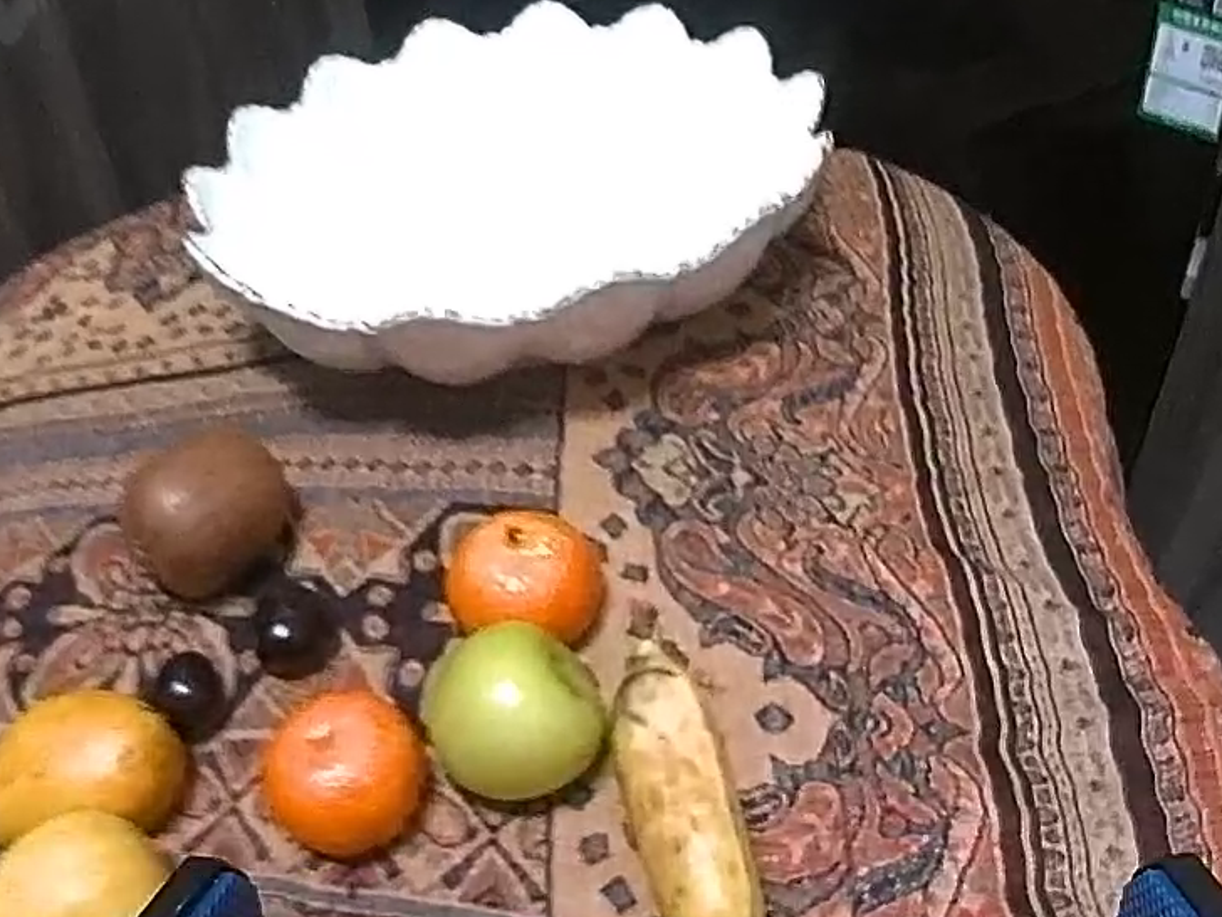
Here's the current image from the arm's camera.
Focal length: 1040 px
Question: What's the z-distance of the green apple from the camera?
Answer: ~10.5 inches

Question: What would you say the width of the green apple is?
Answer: ~1.8 inches

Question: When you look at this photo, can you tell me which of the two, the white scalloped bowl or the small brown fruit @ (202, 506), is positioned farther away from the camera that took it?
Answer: the white scalloped bowl

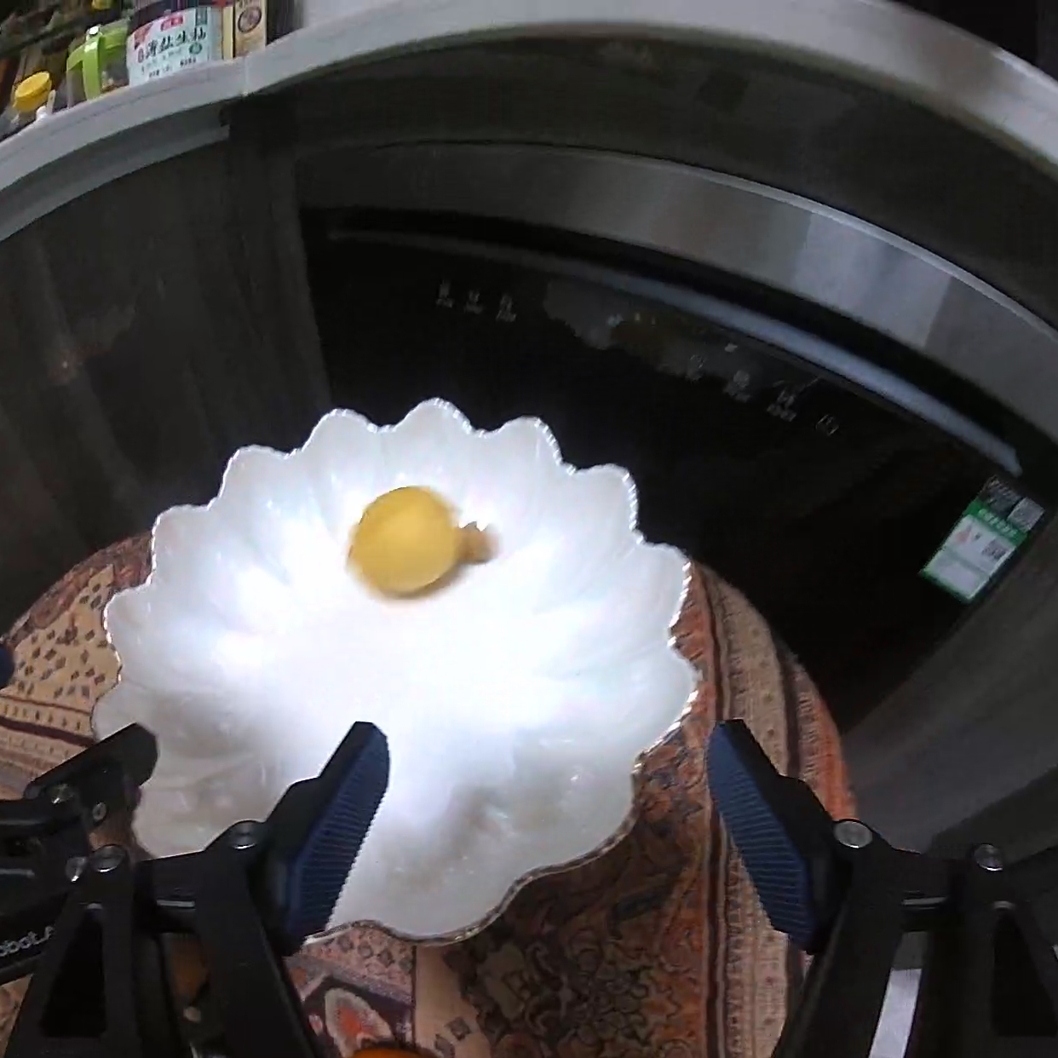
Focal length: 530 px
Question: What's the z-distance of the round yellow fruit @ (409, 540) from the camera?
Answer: ~10.3 inches

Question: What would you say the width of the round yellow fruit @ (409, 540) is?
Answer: ~2.4 inches

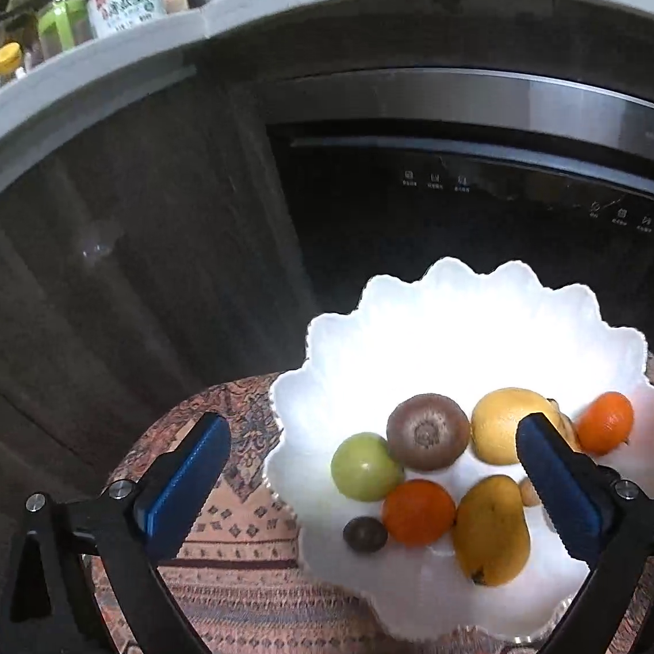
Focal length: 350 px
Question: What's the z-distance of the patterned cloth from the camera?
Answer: ~7.8 inches

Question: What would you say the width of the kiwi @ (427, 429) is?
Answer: ~2.1 inches

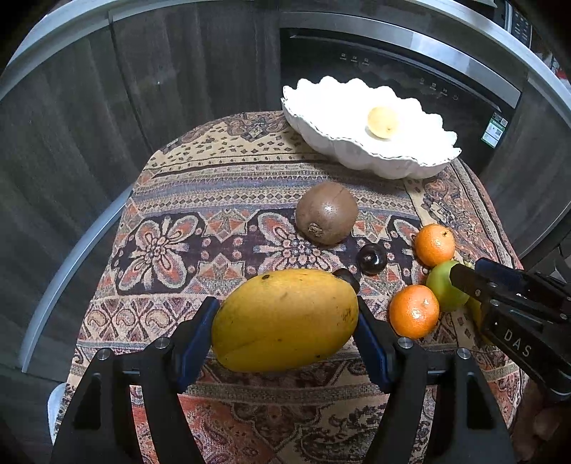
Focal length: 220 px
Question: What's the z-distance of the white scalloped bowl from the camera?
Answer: ~13.0 inches

